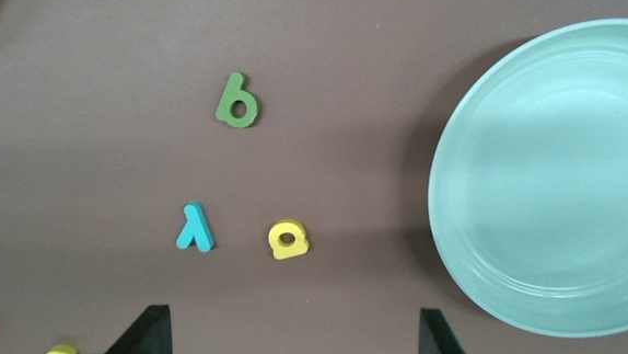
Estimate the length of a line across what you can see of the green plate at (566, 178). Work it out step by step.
Actual size ≈ 19.2 cm
Opposite edges: (550, 32), (550, 335)
Size in the image = 335 − 32 = 303 px
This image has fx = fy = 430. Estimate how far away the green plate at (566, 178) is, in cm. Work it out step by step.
Distance = focal length × actual size / size in the image = 430 × 19.2 / 303 = 27.2 cm
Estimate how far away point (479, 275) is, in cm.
28.0
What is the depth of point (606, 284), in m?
0.285
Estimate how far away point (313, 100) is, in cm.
27.3
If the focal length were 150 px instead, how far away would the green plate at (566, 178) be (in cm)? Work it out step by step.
Distance = focal length × actual size / size in the image = 150 × 19.2 / 303 = 9.5 cm
